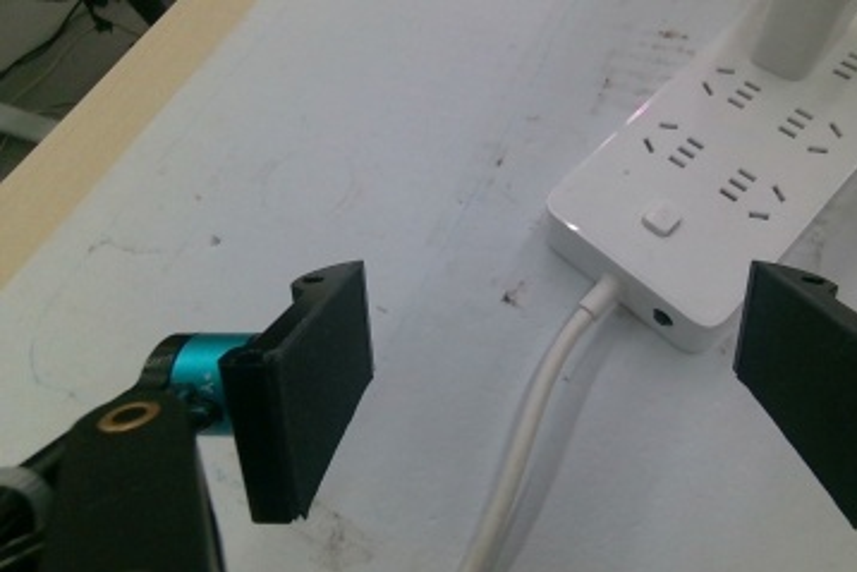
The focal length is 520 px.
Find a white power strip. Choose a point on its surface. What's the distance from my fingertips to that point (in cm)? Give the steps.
Where the fingertips would meet: pixel (552, 321), depth ≈ 11.4 cm
White power strip: pixel (700, 192), depth ≈ 21.1 cm
Forward = object depth - fingertip depth = 21.1 - 11.4 = 9.7 cm
Right of the fingertips ≈ 6.9 cm
Down from the fingertips ≈ -4.6 cm
Straight-line distance = sqrt(forward^2 + right^2 + down^2) = sqrt(9.7^2 + 6.9^2 + (-4.6)^2) = 12.8 cm
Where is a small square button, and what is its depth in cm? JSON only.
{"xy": [661, 221], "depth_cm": 20.5}
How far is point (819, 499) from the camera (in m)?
0.19
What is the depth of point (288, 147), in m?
0.28
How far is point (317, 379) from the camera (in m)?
0.08
